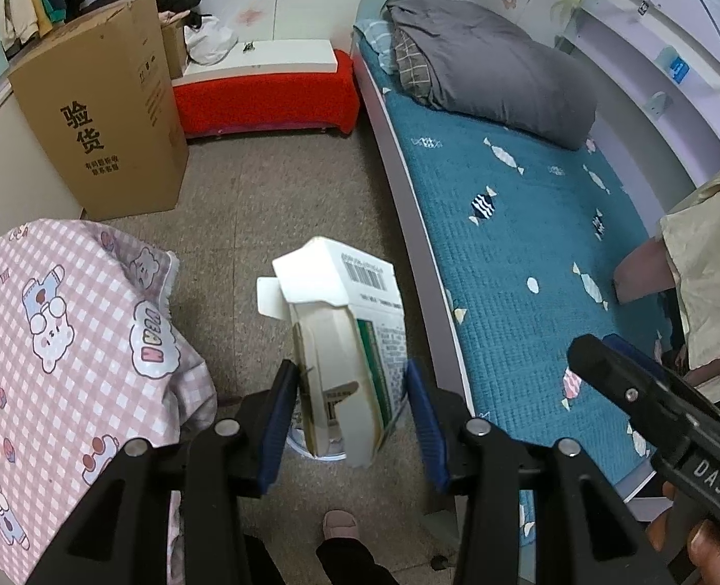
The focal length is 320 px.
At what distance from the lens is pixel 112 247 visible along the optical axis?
1.159ft

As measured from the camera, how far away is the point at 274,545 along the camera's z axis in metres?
0.707

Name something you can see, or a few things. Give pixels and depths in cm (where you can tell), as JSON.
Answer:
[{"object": "speckled floor", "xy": [271, 192], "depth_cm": 119.1}, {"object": "pink checked cloth", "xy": [45, 335]}, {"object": "empty carton", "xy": [347, 340], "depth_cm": 9.3}, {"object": "tall brown shipping box", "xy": [106, 118], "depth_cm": 61.8}]

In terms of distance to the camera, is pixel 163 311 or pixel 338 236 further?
pixel 338 236

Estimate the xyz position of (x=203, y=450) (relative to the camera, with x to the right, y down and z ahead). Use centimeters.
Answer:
(-4.0, 4.1, 6.7)

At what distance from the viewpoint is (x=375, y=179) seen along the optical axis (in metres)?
1.308

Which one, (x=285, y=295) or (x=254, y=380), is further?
(x=254, y=380)

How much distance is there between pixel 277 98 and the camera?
1085 mm

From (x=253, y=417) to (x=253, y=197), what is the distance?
122.7cm

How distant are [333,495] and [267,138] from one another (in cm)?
145.9

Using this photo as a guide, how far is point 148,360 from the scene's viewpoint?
240 millimetres

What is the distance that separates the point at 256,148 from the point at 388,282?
1399 mm

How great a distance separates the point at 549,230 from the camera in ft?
2.629

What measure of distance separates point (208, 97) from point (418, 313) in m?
1.177

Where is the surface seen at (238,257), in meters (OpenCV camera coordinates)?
(-0.429, -0.125, 1.059)

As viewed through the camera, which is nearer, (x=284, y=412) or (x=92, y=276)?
(x=284, y=412)

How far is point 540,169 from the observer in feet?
3.039

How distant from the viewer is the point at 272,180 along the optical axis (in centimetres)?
121.4
